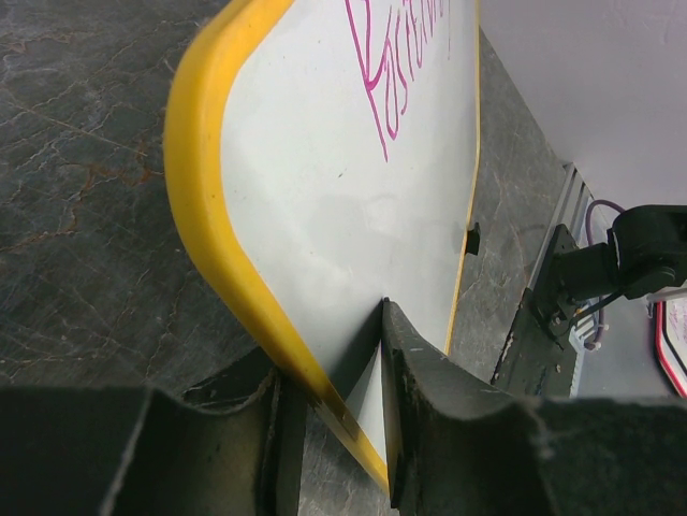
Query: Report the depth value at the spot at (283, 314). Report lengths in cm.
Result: Somewhere near 8 cm.
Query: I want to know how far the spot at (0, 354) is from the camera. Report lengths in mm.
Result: 167 mm, roughly.
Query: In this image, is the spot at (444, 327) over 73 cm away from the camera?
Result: no
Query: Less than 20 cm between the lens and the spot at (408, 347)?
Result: yes
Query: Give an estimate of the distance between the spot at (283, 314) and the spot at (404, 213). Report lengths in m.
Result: Around 0.10 m.
